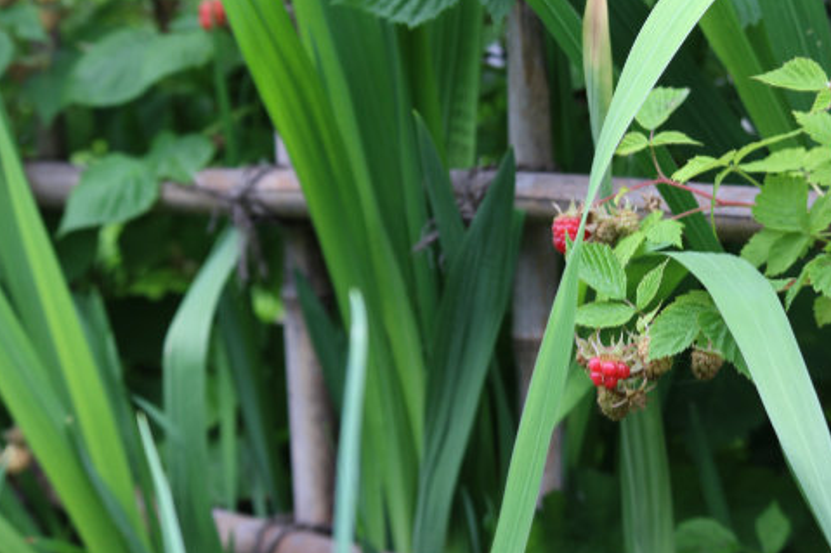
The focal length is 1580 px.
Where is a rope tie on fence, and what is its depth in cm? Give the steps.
Position in the image: (247, 217)
Opposite edges: (247, 167), (247, 279)
Apparent span = 279 - 167 = 112 px
Physical span ~ 7.9 cm
Distance from the camera = focal length * physical span / apparent span = 1580 * 7.9 / 112 = 111.4 cm
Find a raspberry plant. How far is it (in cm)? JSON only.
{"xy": [797, 217], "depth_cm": 77.9}
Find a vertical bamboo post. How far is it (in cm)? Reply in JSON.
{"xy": [302, 349], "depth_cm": 112.8}
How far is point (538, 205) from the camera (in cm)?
98.4
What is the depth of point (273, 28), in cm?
92.4
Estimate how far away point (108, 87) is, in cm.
120.7
